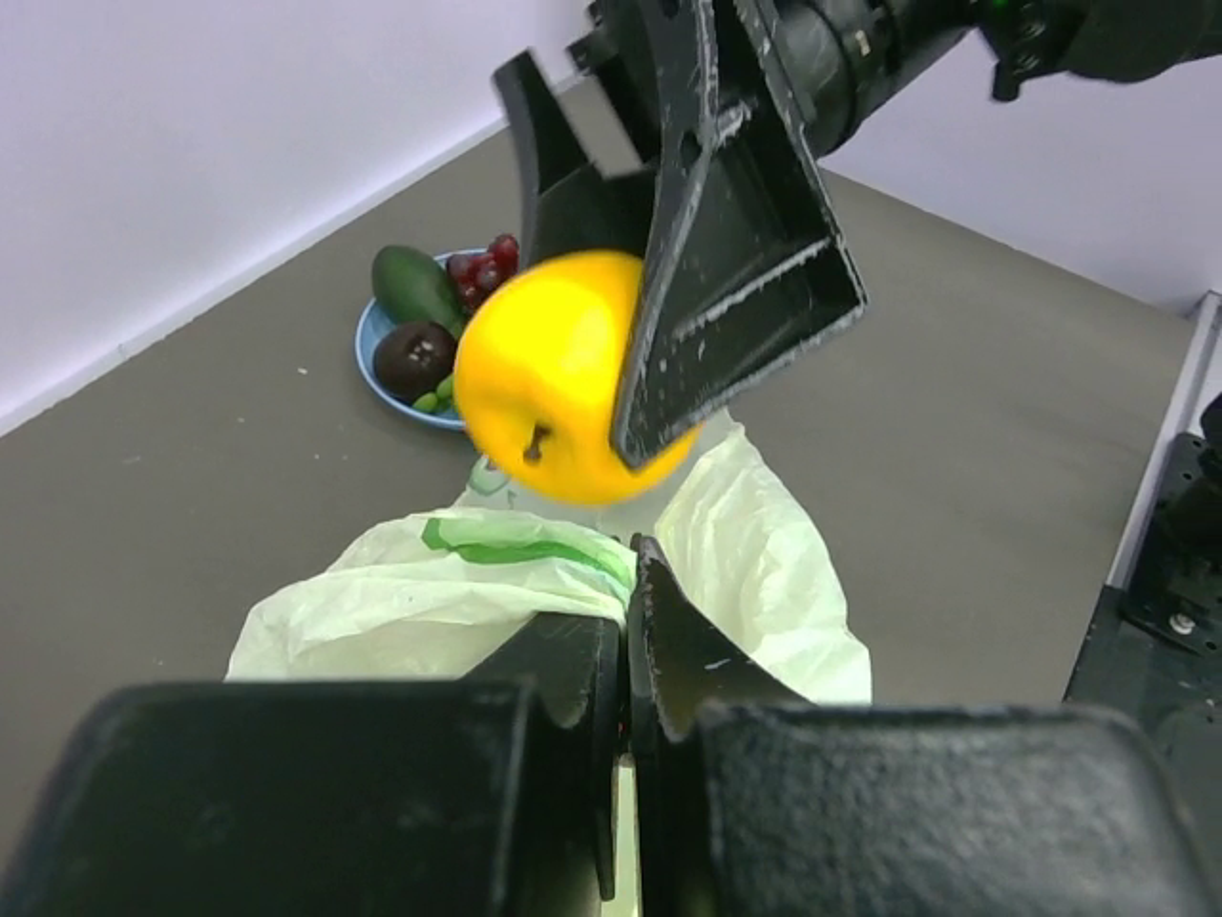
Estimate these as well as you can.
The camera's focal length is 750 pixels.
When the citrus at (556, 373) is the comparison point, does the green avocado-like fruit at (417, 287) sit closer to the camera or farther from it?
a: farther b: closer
a: farther
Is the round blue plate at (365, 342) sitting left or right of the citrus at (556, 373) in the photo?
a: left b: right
a: left
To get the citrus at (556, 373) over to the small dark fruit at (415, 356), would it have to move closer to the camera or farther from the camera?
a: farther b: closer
a: farther
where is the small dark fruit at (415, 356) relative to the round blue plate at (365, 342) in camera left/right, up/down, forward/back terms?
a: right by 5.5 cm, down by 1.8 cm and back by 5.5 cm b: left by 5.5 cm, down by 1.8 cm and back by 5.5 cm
a: right by 5.5 cm, down by 1.8 cm and back by 5.5 cm
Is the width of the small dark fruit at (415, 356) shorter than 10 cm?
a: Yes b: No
a: Yes
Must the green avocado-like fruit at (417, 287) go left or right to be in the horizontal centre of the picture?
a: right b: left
a: right
